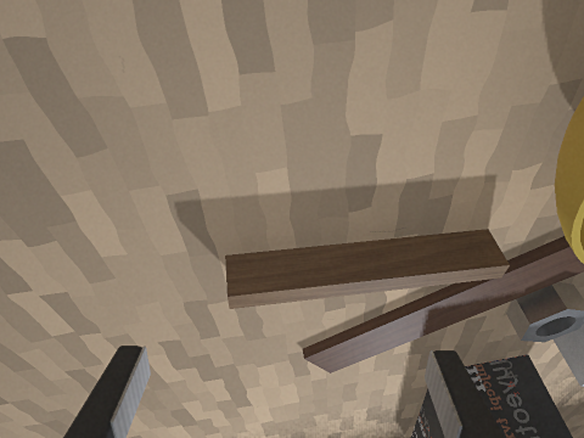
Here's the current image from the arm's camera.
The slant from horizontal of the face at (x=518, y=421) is 90 degrees.
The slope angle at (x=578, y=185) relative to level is 84 degrees.
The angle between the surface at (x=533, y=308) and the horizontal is 90 degrees.
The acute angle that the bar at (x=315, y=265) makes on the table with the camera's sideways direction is 1 degree.
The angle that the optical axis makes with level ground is 42 degrees.
